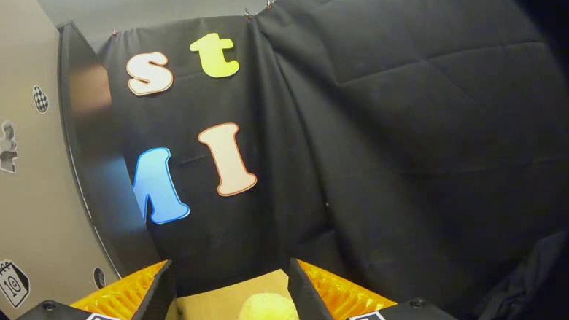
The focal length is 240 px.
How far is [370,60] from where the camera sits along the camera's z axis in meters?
0.673

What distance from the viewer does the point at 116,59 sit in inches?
27.98

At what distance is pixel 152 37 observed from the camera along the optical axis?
81.7cm

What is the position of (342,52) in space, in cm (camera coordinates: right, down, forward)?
(22.9, -43.0, 74.5)

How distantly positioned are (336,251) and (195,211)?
60.4 cm

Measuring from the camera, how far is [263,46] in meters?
1.025

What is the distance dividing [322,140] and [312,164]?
128 millimetres

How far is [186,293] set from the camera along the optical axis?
0.743 meters

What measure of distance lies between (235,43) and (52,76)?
959 millimetres

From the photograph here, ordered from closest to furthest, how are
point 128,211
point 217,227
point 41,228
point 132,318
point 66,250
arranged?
point 132,318, point 41,228, point 66,250, point 128,211, point 217,227

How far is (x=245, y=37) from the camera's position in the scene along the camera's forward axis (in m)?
1.033

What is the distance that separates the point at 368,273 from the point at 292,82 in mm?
913

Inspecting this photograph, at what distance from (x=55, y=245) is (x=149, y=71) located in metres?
0.882

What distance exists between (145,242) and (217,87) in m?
0.755

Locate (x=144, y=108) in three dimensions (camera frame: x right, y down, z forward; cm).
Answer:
(-52.9, -23.5, 76.6)

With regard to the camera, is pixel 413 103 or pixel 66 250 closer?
pixel 66 250

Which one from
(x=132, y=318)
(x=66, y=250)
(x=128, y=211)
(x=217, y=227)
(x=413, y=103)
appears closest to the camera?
(x=132, y=318)

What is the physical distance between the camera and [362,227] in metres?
0.774

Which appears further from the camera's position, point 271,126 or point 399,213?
point 271,126

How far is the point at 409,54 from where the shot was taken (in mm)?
573

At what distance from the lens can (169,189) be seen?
76.3 centimetres

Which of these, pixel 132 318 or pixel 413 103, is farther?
pixel 413 103

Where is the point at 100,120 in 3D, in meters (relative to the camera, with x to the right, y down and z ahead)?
(-0.404, -0.108, 0.396)
